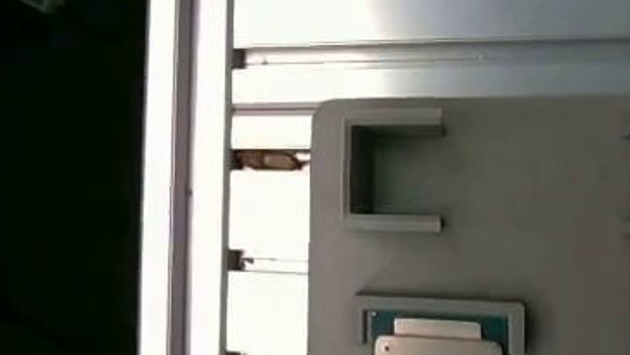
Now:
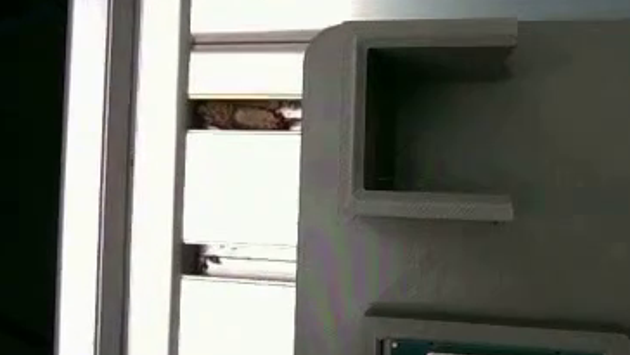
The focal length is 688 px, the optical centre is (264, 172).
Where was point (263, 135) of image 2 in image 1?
[284, 174]
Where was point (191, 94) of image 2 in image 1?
[233, 145]
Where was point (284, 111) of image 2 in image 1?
[298, 156]
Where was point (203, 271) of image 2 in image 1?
[242, 268]
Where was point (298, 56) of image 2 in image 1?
[308, 118]
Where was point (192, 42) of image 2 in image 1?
[234, 108]
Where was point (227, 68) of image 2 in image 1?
[258, 127]
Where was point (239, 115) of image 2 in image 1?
[267, 159]
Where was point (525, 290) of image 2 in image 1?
[461, 278]
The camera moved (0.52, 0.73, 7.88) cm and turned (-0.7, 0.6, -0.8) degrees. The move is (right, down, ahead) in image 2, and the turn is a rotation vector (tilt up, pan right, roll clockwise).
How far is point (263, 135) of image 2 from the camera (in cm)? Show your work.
In image 1: (284, 174)
Lens distortion: small
Without the rotation = (284, 174) rotated by (0.7, -0.6, 0.8) degrees = (277, 166)
Disparity in y = 166 - 135 = 31 px
Pixels from centre = 166 - 172 = -6 px
Depth = (focal length * move down - pixels from centre * move ahead) / disparity = (688 * 0.73 - (-6) * 7.88) / 31 = (502.24 - (-47.28)) / 31 = 549.52 / 31 = 17.7 cm
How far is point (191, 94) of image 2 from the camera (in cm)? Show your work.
In image 1: (233, 145)
Lens distortion: small
Without the rotation = (233, 145) rotated by (0.7, -0.6, 0.8) degrees = (226, 136)
Disparity in y = 136 - 94 = 42 px
Pixels from centre = 136 - 172 = -36 px
Depth = (focal length * move down - pixels from centre * move ahead) / disparity = (688 * 0.73 - (-36) * 7.88) / 42 = (502.24 - (-283.68)) / 42 = 785.92 / 42 = 18.7 cm
